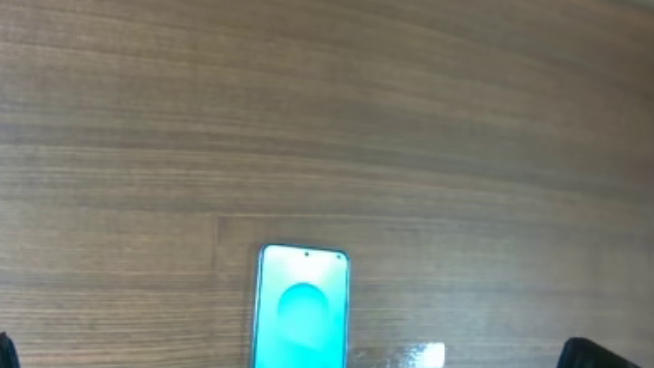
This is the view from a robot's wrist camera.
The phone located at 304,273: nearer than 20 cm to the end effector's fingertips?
No.

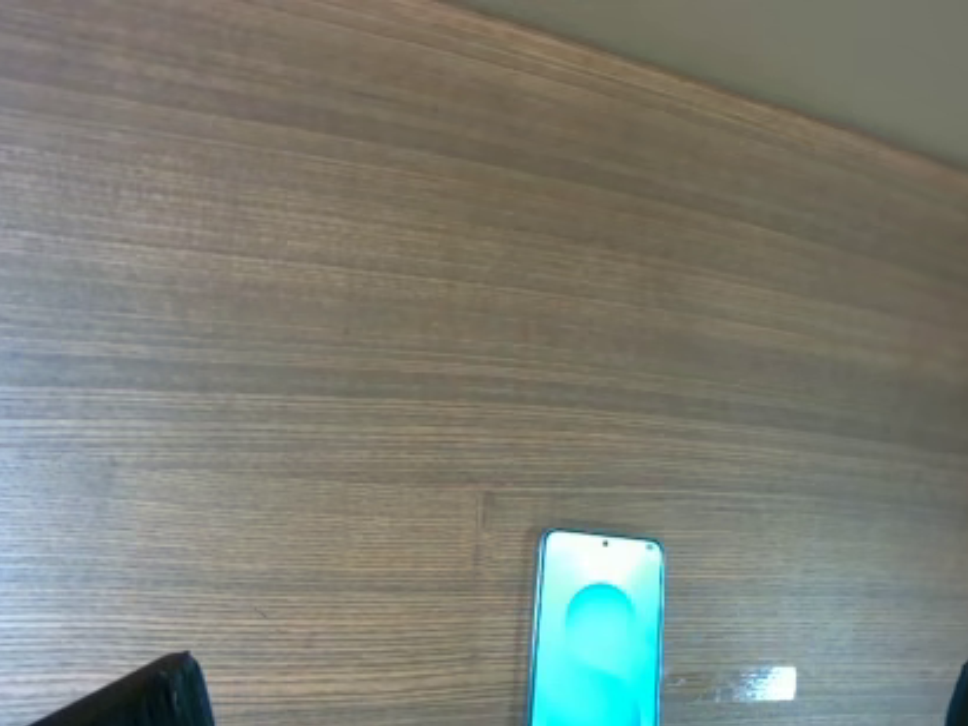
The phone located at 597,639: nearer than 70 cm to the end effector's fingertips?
Yes.

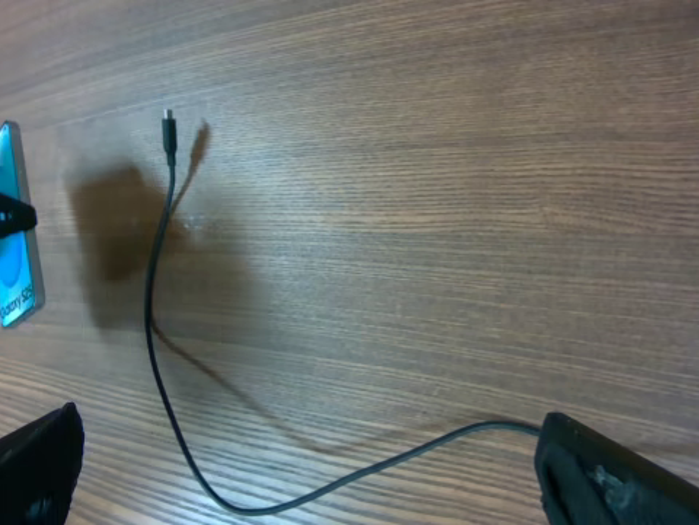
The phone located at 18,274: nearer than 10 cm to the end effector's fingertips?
No.

